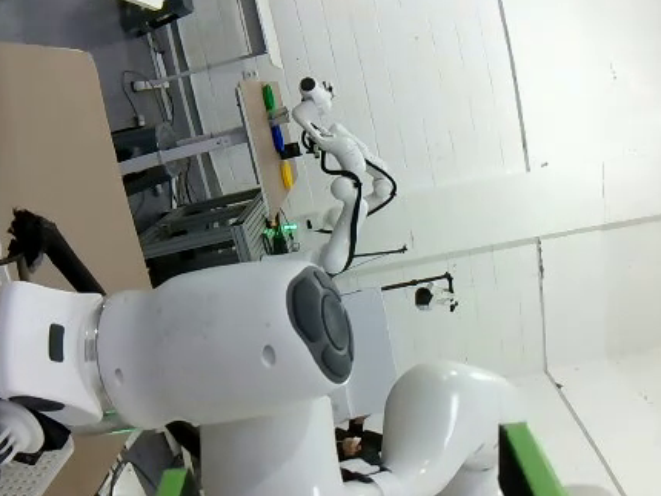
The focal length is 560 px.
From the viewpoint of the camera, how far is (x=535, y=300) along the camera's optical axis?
408.1 centimetres

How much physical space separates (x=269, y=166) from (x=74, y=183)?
177.2 cm

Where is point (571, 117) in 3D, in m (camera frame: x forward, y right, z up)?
(3.597, 1.668, 0.938)

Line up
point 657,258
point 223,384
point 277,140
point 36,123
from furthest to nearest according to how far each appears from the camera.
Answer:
point 657,258 > point 277,140 > point 36,123 > point 223,384

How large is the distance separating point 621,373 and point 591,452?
984 millimetres

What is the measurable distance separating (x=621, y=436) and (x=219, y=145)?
10.146 ft

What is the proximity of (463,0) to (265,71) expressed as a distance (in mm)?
1394

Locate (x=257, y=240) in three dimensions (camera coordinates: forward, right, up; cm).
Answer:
(262.8, -34.4, 3.9)

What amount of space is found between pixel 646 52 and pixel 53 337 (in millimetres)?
4156

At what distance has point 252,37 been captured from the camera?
3.328 m

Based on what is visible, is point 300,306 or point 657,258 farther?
point 657,258

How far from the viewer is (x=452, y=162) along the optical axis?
3.786 m

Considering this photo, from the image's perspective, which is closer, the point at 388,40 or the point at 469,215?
the point at 388,40

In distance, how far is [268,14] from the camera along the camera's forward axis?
3472 millimetres

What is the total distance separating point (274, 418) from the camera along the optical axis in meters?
0.334

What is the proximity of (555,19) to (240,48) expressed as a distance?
2.118 metres

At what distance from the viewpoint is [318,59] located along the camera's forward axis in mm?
3608

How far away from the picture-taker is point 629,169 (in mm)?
3671

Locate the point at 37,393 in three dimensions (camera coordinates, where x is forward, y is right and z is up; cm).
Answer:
(26.2, -15.7, -7.5)

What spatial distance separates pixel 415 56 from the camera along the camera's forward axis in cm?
355.2

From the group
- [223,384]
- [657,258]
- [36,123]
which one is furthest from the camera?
[657,258]

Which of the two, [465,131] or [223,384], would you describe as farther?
[465,131]

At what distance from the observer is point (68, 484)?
1.916ft
